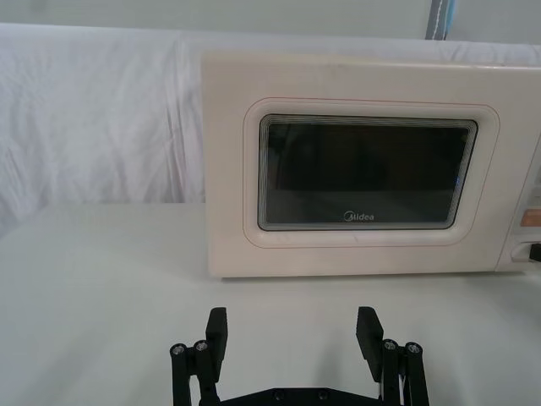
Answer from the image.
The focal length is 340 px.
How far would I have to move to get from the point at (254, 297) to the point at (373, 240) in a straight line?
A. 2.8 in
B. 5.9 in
B. 5.9 in
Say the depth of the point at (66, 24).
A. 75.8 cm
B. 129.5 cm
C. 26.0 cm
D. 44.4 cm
A. 75.8 cm
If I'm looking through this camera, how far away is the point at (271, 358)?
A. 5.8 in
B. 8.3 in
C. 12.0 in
C. 12.0 in
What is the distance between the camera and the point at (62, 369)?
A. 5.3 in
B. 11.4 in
B. 11.4 in
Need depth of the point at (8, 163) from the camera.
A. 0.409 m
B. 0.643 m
B. 0.643 m
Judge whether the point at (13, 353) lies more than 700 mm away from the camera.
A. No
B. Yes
A. No
